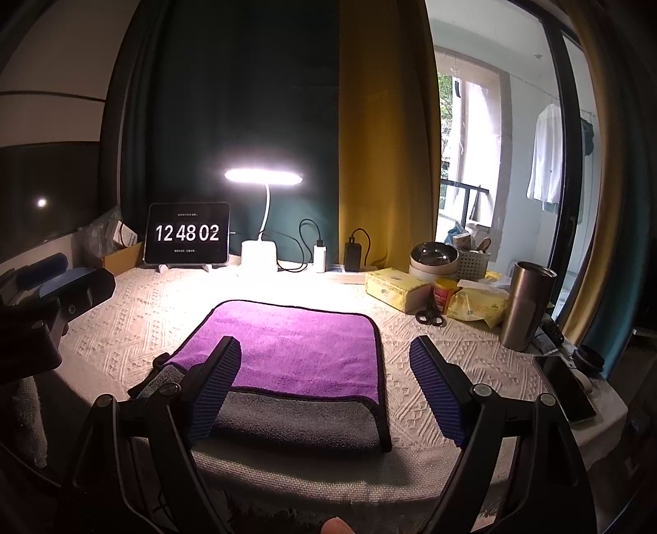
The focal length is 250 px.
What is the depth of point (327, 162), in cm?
61.3
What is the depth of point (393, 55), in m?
0.456
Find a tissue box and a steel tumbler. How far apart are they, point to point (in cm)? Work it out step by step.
Tissue box: pixel (400, 290), depth ≈ 49.4 cm
Steel tumbler: pixel (532, 282), depth ≈ 31.9 cm
Offset in the image plane ≈ 19.7 cm
Depth offset = 49.4 − 31.9 = 17.5 cm
Distance = √(offset in the image plane² + depth offset²) = √(19.7² + 17.5²) = 26.4 cm
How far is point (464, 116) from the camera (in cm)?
204.6
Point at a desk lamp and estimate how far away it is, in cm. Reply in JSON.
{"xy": [258, 254], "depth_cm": 64.3}
